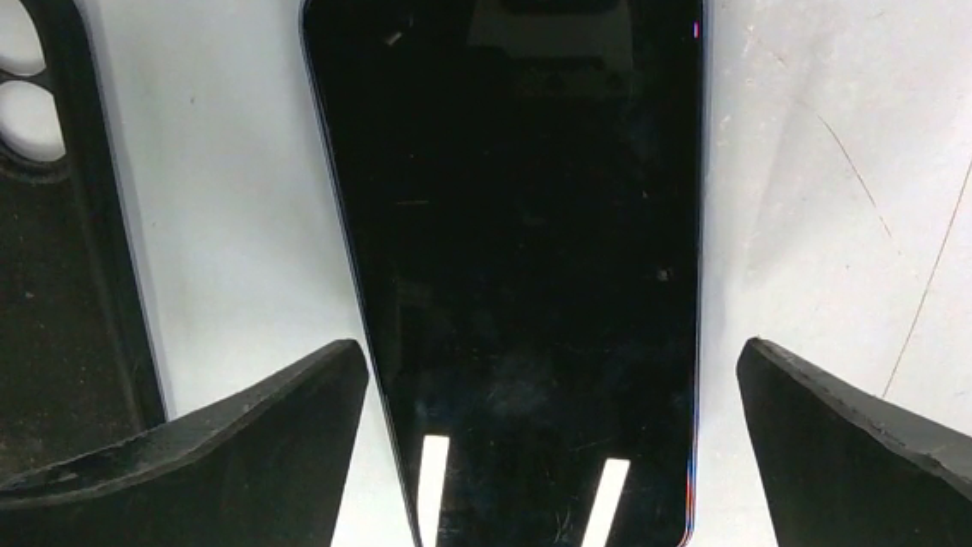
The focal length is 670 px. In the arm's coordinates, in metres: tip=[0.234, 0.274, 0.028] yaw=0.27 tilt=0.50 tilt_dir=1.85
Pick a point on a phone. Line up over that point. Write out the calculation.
Phone: pixel (508, 88)
Where the gripper would land: (543, 346)
Error right in the image ≈ -0.006 m
Error up in the image ≈ 0.057 m
Image right, in the arm's axes = (cos(yaw), sin(yaw)) = (cos(0.27), sin(0.27)) = (0.964, 0.267)
Image up, in the arm's axes = (-sin(yaw), cos(yaw)) = (-0.267, 0.964)
Move = error right × image right + error up × image up = -0.006 × (0.964, 0.267) + 0.057 × (-0.267, 0.964) = (-0.021, 0.053) m
Goal = tip + move = (0.234, 0.274) + (-0.021, 0.053) = (0.213, 0.327) m
Distance to move = √((-0.021)² + 0.053²) = 0.057 m
Lined up to begin with (within 0.02 m)? 0.057 ≥ 0.02, so no
